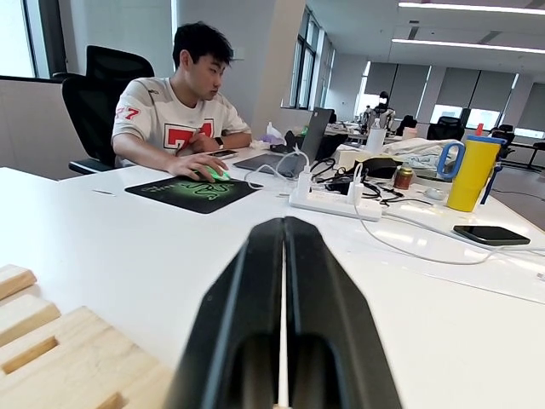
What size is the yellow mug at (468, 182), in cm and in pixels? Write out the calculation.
True size ≈ 20.0 cm
Endpoints: (458, 210), (486, 137)
Apparent size = sqrt((486 - 458)^2 + (210 - 137)^2) = 78 px
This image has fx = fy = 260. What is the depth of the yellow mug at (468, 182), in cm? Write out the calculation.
Depth = focal length * true size / apparent size = 260 * 20.0 / 78 = 66.7 cm
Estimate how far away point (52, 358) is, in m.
0.19
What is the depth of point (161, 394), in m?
0.18
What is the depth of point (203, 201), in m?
0.60
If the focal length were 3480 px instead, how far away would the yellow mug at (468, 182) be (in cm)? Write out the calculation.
Depth = focal length * true size / apparent size = 3480 * 20.0 / 78 = 892.3 cm
